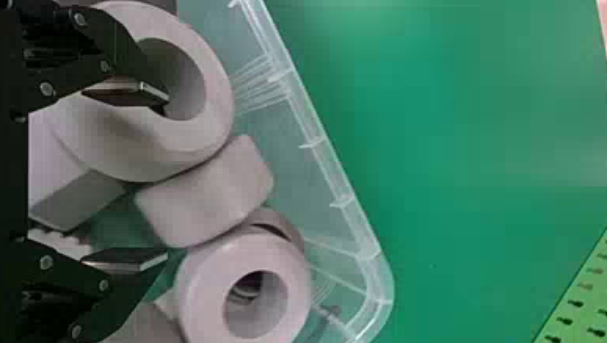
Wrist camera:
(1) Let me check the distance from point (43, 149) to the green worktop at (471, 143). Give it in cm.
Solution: Measured point to point, point (43, 149) and the green worktop at (471, 143) are 52.2 centimeters apart.
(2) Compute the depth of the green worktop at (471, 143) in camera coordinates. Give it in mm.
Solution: The depth of the green worktop at (471, 143) is 518 millimeters.
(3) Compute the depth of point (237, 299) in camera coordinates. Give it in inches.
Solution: The z-distance from the camera to point (237, 299) is 11.2 inches.
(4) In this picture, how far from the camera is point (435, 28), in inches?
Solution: Measured from the camera, point (435, 28) is 18.7 inches away.
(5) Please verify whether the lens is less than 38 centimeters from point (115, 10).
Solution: yes
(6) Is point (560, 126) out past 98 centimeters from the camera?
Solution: no
